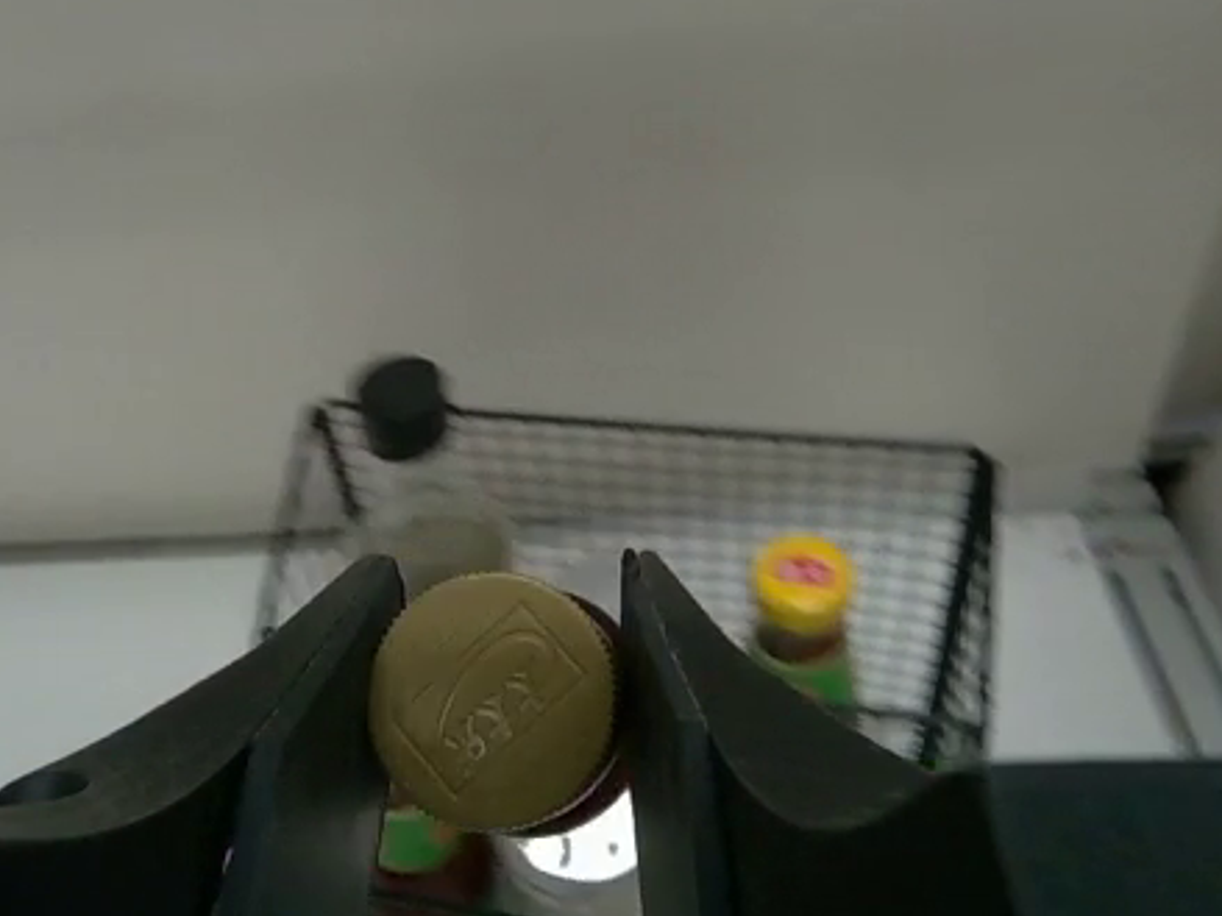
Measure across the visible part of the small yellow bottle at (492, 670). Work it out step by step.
True size ≈ 2.8 cm
Edge pixels: (492, 572), (492, 833)
Size in pixels = 833 − 572 = 261 px
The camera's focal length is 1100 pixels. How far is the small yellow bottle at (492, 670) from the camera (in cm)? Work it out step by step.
Depth = focal length × true size ÷ size in pixels = 1100 × 2.8 ÷ 261 = 11.8 cm
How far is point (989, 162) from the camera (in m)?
0.54
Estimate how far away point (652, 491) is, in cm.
69.2
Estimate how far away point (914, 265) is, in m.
0.58
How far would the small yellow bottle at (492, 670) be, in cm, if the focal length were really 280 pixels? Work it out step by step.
Depth = focal length × true size ÷ size in pixels = 280 × 2.8 ÷ 261 = 3.0 cm
